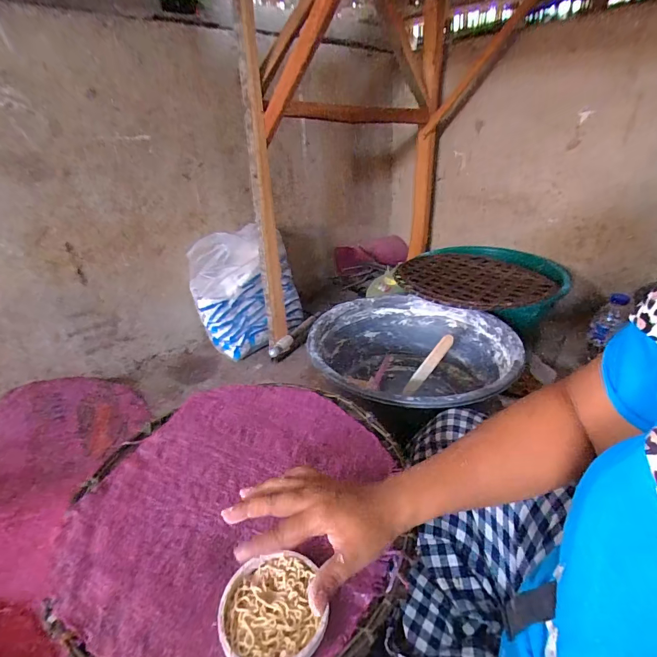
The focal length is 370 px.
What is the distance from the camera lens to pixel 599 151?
950mm

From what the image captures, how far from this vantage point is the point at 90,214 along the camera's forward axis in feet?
2.557

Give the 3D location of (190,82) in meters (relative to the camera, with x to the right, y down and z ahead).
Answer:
(-0.303, -0.539, 0.814)

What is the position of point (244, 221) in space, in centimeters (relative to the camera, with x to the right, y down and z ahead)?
(-23.5, -30.0, 104.4)

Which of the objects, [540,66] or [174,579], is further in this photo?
[540,66]

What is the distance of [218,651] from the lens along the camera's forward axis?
0.284 m

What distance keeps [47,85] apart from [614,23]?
3.939 ft

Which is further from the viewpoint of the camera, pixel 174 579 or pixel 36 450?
pixel 36 450

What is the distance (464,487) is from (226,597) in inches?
8.78

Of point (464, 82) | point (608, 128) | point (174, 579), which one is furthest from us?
point (464, 82)

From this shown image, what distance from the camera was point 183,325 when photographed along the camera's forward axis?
39.13 inches

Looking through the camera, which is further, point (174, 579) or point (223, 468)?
point (223, 468)

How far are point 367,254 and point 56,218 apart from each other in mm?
897

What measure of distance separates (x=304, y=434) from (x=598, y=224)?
1024 mm

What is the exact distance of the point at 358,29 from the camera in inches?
46.32

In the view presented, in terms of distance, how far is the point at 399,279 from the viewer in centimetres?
99.7

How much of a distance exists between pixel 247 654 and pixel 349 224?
4.329 ft

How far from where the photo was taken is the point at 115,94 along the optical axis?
2.453 feet

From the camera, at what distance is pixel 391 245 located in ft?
4.636

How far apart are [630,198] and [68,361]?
1419 millimetres

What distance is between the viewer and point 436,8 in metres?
0.985

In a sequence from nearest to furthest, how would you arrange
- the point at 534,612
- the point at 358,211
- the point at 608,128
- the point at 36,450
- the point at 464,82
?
1. the point at 534,612
2. the point at 36,450
3. the point at 608,128
4. the point at 464,82
5. the point at 358,211

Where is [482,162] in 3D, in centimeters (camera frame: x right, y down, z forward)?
(49.0, -52.8, 118.4)
